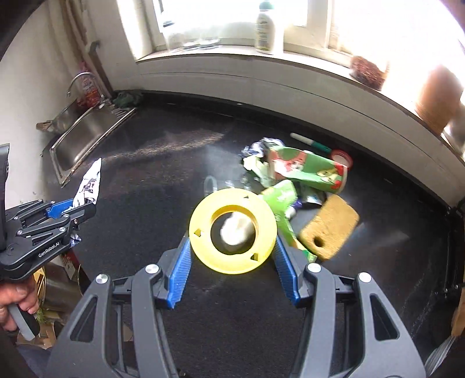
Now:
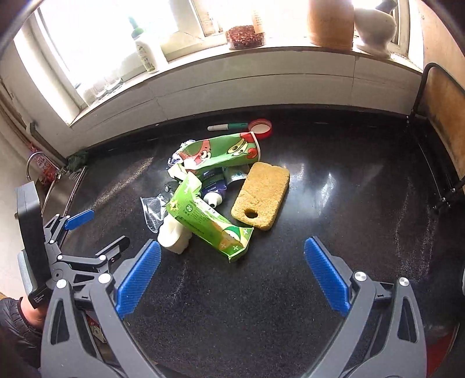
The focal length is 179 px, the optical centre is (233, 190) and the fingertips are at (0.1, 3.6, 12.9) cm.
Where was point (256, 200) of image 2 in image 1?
[327, 231]
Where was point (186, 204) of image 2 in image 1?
[274, 212]
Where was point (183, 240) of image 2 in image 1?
[246, 244]
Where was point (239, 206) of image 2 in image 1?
[311, 231]
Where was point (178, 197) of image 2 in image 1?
[269, 202]
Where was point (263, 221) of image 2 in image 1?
[328, 253]
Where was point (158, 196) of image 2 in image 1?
[227, 182]
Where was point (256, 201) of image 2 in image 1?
[327, 232]
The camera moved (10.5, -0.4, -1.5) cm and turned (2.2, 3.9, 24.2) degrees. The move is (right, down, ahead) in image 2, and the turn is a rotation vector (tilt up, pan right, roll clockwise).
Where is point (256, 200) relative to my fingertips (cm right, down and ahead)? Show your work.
Same point in image 1: (327, 231)
Lens distortion: too large to triangulate
Estimated depth ≈ 25.8 cm
Right of the camera = (x - centre x) · depth / focal length = (256 - 233) · 25.8 / 179 = 3.3 cm
Down from the camera = (y - centre y) · depth / focal length = (200 - 190) · 25.8 / 179 = 1.4 cm
From the fingertips = (right, down, depth) - fingertips = (3.3, 1.4, 25.8) - (0.1, 3.6, 12.9) = (3.2, -2.2, 12.9) cm
If I closed now, would that point be between the fingertips? no
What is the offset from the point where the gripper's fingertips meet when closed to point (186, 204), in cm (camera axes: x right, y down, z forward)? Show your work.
Same point in image 1: (274, 212)
Lens distortion: small
Without the rotation = (274, 212) rotated by (-2.2, -3.9, -24.2) degrees = (269, 202)
Disparity in x = 269 - 186 = 83 px
Pixels from centre = 269 - 233 = 36 px
Depth = (focal length · move right - pixels from centre · move ahead) / disparity = (179 · 10.5 - 36 · (-1.5)) / 83 = (1879.5 - (-54)) / 83 = 1933.5 / 83 = 23.3 cm
Right of the camera ≈ -6.4 cm
Down from the camera ≈ 1.8 cm
From the fingertips = (right, down, depth) - fingertips = (-6.4, 1.8, 23.3) - (0.1, 3.6, 12.9) = (-6.5, -1.8, 10.4) cm
If I closed now, would that point be between the fingertips? no
